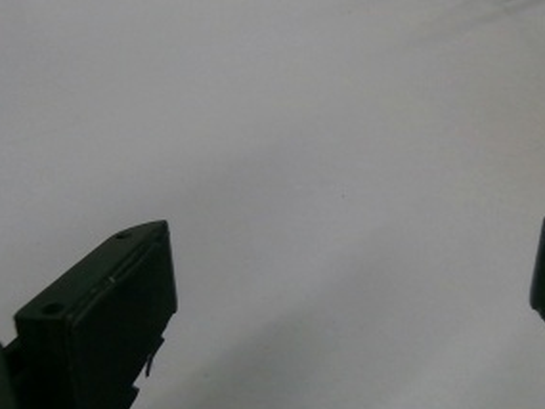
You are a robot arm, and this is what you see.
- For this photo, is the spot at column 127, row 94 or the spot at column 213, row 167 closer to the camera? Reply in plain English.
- The spot at column 213, row 167 is closer.
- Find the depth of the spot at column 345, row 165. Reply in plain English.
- The camera is 200 millimetres from the spot at column 345, row 165.
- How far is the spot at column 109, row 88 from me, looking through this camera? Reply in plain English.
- Approximately 228 millimetres.
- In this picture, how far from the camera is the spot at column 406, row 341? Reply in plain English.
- 146 millimetres or so.
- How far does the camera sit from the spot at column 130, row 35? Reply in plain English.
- The camera is 261 millimetres from the spot at column 130, row 35.
